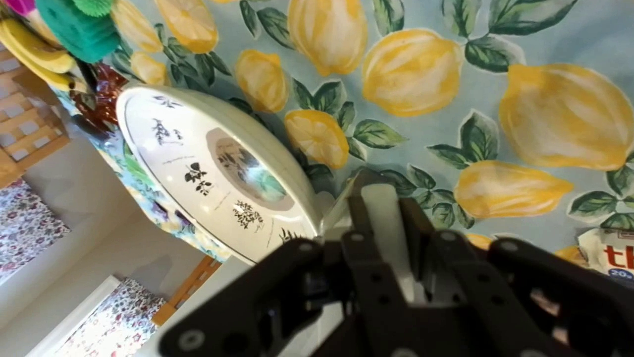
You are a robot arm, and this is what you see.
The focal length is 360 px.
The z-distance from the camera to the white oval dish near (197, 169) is 22.4 in.
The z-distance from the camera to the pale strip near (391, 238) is 6.0 in.
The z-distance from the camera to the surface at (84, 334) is 68.8 in.
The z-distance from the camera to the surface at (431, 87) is 10.7 in.
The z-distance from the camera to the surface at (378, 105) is 12.2 in.
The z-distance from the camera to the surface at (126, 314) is 70.2 in.
